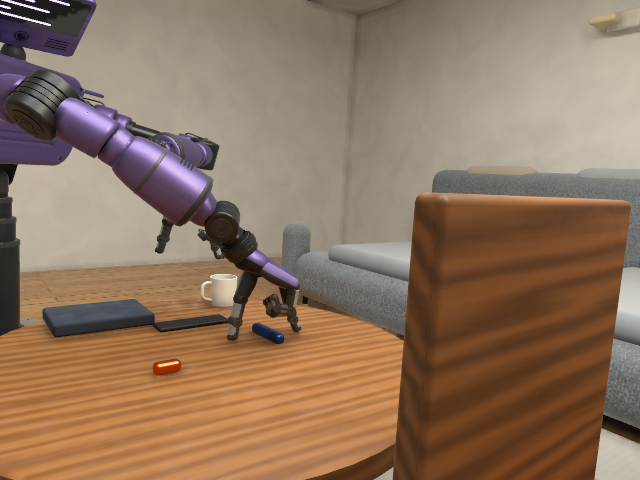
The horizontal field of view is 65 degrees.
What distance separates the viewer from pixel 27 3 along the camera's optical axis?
145.9 cm

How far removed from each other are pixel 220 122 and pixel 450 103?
2.179 metres

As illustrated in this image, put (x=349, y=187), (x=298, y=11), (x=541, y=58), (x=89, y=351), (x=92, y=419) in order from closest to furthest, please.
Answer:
(x=92, y=419)
(x=89, y=351)
(x=541, y=58)
(x=298, y=11)
(x=349, y=187)

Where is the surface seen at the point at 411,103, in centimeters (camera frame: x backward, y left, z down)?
(-500.2, -91.5, -136.4)

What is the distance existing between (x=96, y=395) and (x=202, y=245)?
3.988 m

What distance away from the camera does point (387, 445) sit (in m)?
0.861

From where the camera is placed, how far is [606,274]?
2.182ft

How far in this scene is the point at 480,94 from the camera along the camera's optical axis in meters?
4.357

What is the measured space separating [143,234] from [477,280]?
440.8 cm

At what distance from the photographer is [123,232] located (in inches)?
174.42

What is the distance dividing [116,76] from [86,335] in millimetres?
3513

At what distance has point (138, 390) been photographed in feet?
3.312

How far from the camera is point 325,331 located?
4.793 feet

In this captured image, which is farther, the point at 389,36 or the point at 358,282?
the point at 389,36

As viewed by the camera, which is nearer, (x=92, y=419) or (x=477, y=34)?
(x=92, y=419)

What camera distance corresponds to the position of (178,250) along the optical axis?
4.755 metres

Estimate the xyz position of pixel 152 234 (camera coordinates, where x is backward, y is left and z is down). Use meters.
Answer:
(-4.586, 1.535, -0.050)

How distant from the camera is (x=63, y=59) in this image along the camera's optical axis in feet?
13.035

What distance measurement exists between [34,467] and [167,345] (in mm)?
540

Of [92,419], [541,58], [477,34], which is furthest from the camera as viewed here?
[477,34]

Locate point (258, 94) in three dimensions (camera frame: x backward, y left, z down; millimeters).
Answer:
(-5031, 618, -1463)

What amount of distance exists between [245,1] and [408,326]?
5.002 metres

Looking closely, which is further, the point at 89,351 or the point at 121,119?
the point at 121,119
